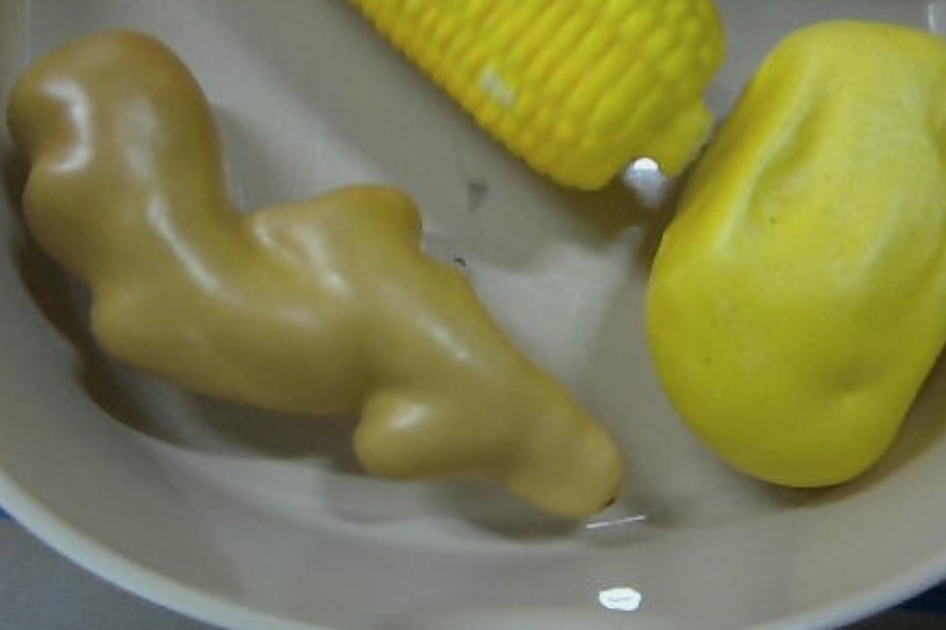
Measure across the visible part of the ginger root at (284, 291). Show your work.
Actual size ≈ 14.1 cm
Opposite edges: (6, 119), (616, 496)
Apparent size = sqrt((616 - 6)^2 + (496 - 119)^2) = 717 px
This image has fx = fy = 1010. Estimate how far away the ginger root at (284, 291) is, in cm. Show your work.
Distance = focal length * actual size / apparent size = 1010 * 14.1 / 717 = 19.9 cm
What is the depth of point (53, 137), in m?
0.194
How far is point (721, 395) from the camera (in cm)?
19.1
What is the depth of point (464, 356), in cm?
18.6
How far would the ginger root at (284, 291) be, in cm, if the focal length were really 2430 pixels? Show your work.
Distance = focal length * actual size / apparent size = 2430 * 14.1 / 717 = 47.8 cm
